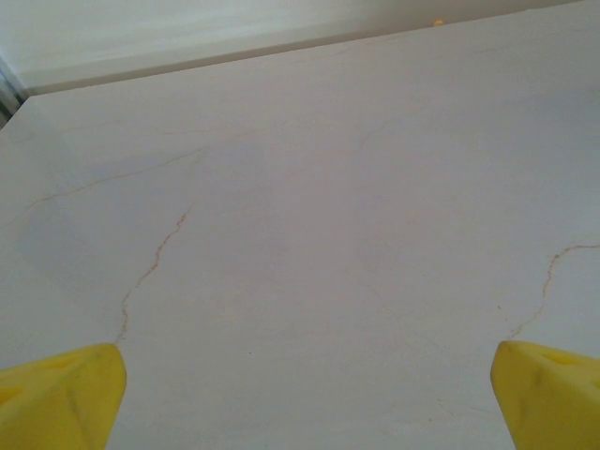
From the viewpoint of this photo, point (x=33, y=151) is 32.0cm away.
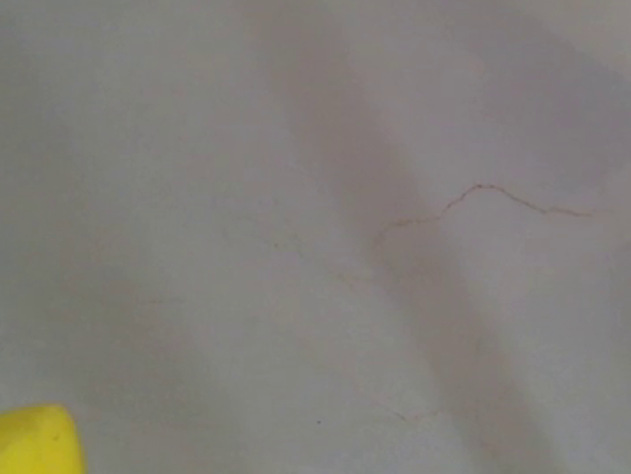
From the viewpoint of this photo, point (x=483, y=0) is 36.1cm away.
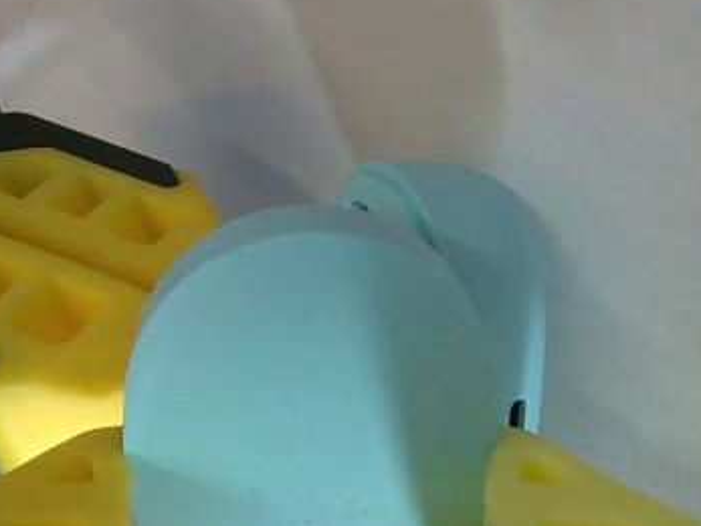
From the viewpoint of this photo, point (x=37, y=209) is 12.2cm away.
